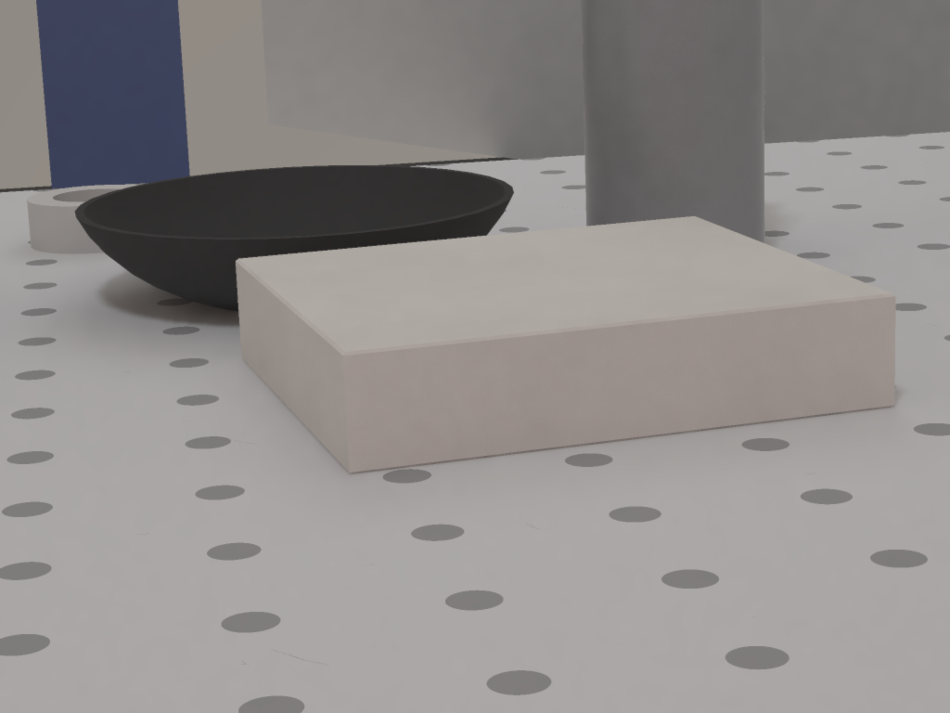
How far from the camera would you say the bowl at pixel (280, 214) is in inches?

Maybe 32.4 in.

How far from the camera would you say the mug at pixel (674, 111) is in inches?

Maybe 29.7 in.

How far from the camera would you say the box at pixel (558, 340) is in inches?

Maybe 21.8 in.

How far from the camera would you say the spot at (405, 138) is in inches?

Maybe 226.2 in.

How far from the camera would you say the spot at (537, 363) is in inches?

Maybe 21.8 in.

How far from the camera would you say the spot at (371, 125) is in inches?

Maybe 230.5 in.

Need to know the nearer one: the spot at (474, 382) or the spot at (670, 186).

The spot at (474, 382) is nearer.

